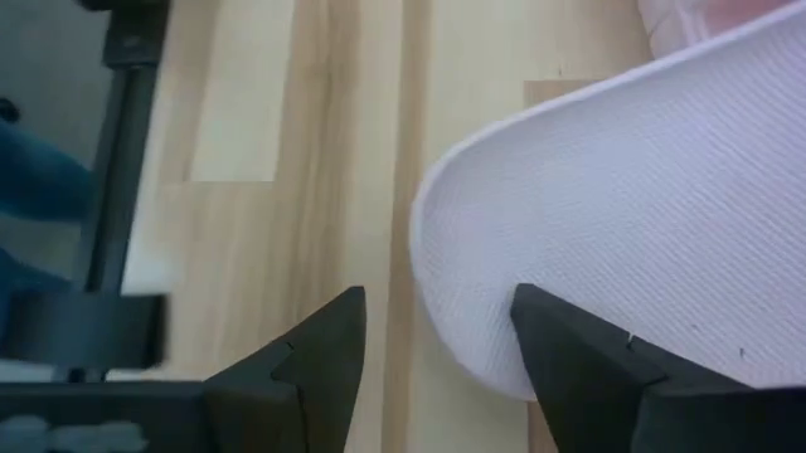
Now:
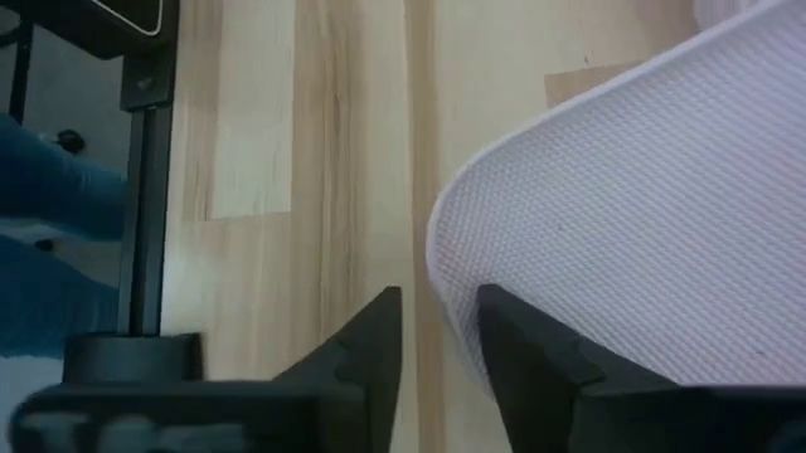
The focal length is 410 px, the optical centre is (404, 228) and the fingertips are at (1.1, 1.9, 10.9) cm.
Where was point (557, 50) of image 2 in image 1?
[535, 59]
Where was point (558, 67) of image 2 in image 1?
[534, 75]
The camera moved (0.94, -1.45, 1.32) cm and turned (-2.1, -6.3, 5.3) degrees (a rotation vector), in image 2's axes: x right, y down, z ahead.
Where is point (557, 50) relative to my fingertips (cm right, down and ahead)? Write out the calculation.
Same point in image 1: (535, 59)
Lens distortion: small
Without the rotation = (535, 59) rotated by (2.1, 6.3, -5.3) degrees = (571, 19)
Shift in y = 19 - 50 = -31 px
Pixels from centre = 19 - 228 = -209 px
Depth = (focal length * move down - pixels from centre * move ahead) / shift = (410 * (-1.45) - (-209) * 1.32) / (-31) = (-594.5 - (-275.88)) / (-31) = -318.62 / (-31) = 10.3 cm
Right of the camera = (x - centre x) * depth / focal length = (557 - 404) * 10.3 / 410 = 3.8 cm
Down from the camera = (y - centre y) * depth / focal length = (50 - 228) * 10.3 / 410 = -4.5 cm
From the fingertips = (right, down, depth) - fingertips = (3.8, -4.5, 10.3) - (1.1, 1.9, 10.9) = (2.7, -6.4, -0.6) cm
Between the fingers? no
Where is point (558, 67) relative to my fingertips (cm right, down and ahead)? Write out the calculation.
Same point in image 1: (534, 75)
Lens distortion: small
Without the rotation = (534, 75) rotated by (2.1, 6.3, -5.3) degrees = (571, 37)
Shift in y = 37 - 67 = -30 px
Pixels from centre = 37 - 228 = -191 px
Depth = (focal length * move down - pixels from centre * move ahead) / shift = (410 * (-1.45) - (-191) * 1.32) / (-30) = (-594.5 - (-252.12)) / (-30) = -342.38 / (-30) = 11.4 cm
Right of the camera = (x - centre x) * depth / focal length = (558 - 404) * 11.4 / 410 = 4.3 cm
Down from the camera = (y - centre y) * depth / focal length = (67 - 228) * 11.4 / 410 = -4.5 cm
From the fingertips = (right, down, depth) - fingertips = (4.3, -4.5, 11.4) - (1.1, 1.9, 10.9) = (3.2, -6.4, 0.5) cm
Between the fingers? no
